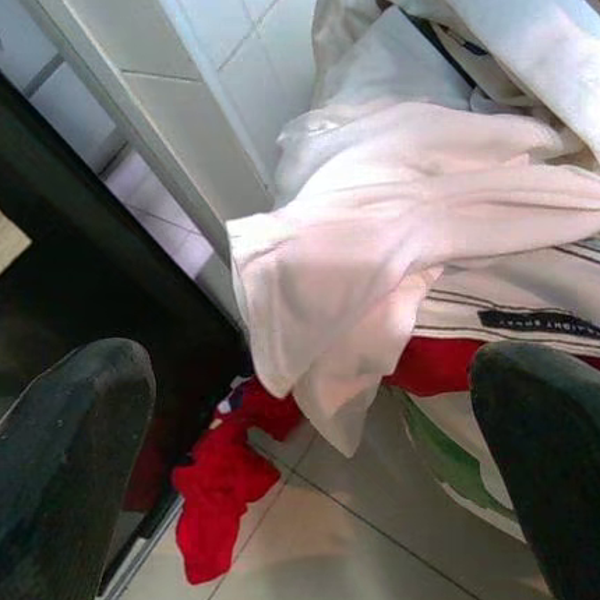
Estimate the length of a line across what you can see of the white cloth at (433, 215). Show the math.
Actual size ≈ 16.5 cm
Edges: (283, 395), (517, 116)
Apparent size = sqrt((517 - 283)^2 + (395 - 116)^2) = 364 px
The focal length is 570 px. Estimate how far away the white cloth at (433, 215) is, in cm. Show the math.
Distance = focal length * actual size / apparent size = 570 * 16.5 / 364 = 25.8 cm
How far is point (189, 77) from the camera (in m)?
0.499
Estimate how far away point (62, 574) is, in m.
0.067
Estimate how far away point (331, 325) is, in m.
0.229
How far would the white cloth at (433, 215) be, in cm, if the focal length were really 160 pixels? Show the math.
Distance = focal length * actual size / apparent size = 160 * 16.5 / 364 = 7.3 cm
